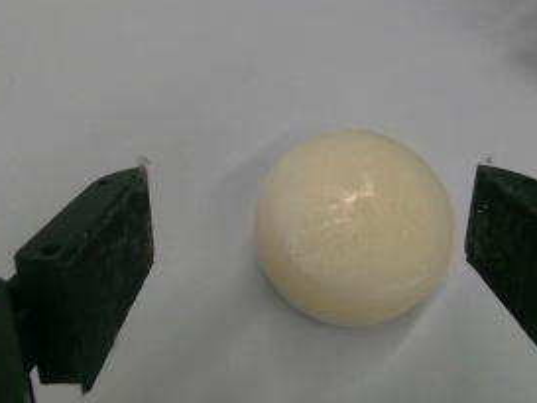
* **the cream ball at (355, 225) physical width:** 6.4 centimeters
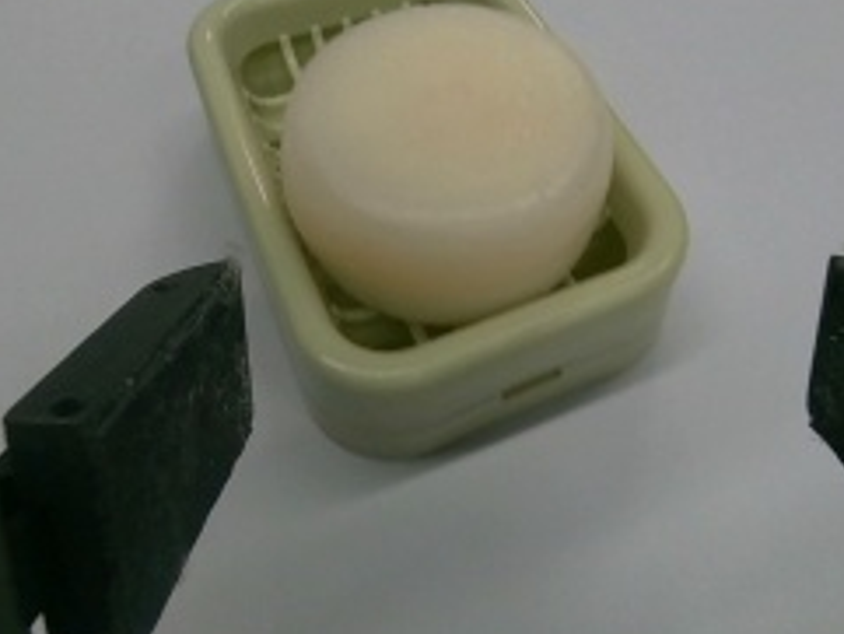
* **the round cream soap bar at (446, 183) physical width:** 6.5 centimeters
